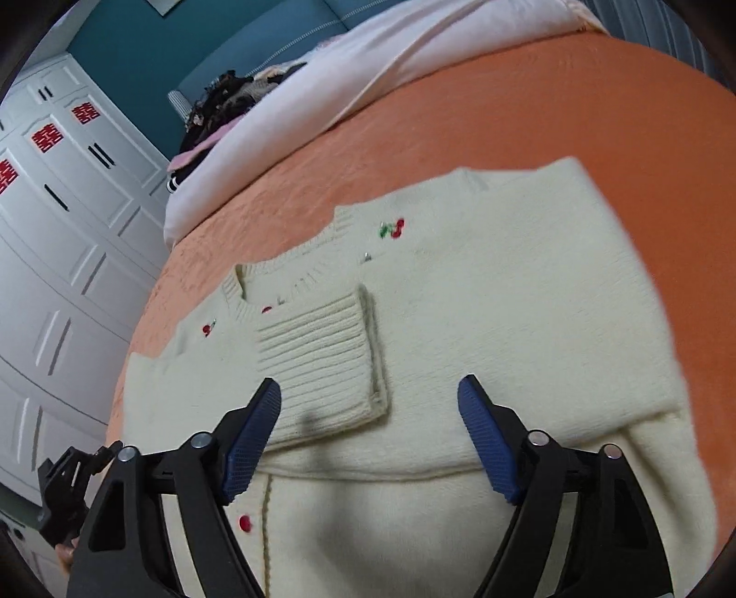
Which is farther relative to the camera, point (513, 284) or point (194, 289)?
point (194, 289)

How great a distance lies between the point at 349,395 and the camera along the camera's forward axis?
147mm

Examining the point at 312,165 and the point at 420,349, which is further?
the point at 312,165

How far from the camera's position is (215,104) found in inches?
27.76

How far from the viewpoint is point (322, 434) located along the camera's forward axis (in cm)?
14.4

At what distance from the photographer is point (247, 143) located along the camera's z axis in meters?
0.55

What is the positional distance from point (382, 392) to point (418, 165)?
248 mm

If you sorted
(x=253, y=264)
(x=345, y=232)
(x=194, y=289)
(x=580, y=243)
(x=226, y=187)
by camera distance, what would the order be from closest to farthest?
(x=580, y=243), (x=345, y=232), (x=253, y=264), (x=194, y=289), (x=226, y=187)

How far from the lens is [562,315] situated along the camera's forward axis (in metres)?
0.12

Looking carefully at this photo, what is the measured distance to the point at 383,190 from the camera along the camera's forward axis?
0.937ft

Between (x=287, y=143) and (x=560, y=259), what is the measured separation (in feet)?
2.12

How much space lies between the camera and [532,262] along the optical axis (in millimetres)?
142

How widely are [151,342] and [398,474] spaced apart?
1.778 feet

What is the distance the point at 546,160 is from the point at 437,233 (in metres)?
0.14

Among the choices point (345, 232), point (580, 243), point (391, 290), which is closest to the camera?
point (580, 243)

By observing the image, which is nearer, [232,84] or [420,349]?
[420,349]

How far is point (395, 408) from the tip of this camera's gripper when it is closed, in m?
0.02

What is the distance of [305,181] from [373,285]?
0.31 metres

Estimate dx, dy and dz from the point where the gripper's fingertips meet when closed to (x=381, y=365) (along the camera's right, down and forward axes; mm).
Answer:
(5, -6, 29)

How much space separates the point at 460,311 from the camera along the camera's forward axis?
15.4 cm

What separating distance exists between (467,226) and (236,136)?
0.66 metres

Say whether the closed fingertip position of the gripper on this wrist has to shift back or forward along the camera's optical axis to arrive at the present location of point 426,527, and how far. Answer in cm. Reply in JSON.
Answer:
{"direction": "back", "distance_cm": 2.8}

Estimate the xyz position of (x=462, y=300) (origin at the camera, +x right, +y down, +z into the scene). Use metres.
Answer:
(0.053, -0.005, 0.157)

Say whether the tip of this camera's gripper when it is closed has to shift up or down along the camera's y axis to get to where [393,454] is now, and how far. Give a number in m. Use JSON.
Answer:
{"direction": "down", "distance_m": 0.035}

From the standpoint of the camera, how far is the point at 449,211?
193mm

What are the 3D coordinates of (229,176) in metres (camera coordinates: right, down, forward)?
(-0.352, -0.334, 0.599)

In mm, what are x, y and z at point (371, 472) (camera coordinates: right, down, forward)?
(1, 83, 129)
